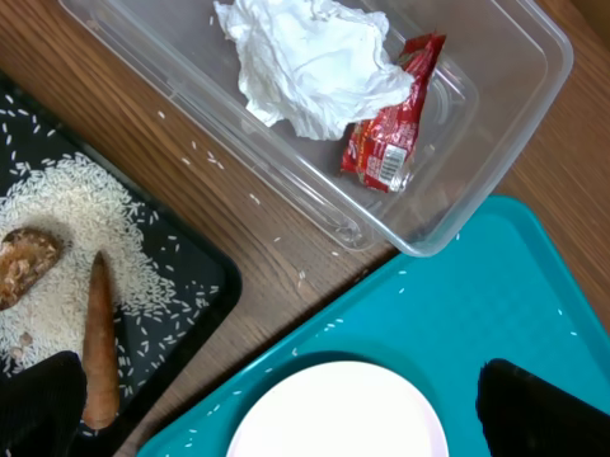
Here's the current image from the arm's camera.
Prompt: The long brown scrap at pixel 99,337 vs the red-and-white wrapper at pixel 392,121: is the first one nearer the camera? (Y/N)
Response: Y

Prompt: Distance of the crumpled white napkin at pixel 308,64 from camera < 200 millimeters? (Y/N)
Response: N

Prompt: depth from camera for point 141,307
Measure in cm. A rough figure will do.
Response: 31 centimeters

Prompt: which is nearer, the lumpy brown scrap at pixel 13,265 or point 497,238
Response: The lumpy brown scrap at pixel 13,265

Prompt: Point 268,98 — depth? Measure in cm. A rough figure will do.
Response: 31 centimeters

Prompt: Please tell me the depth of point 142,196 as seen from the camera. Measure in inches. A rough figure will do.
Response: 12 inches

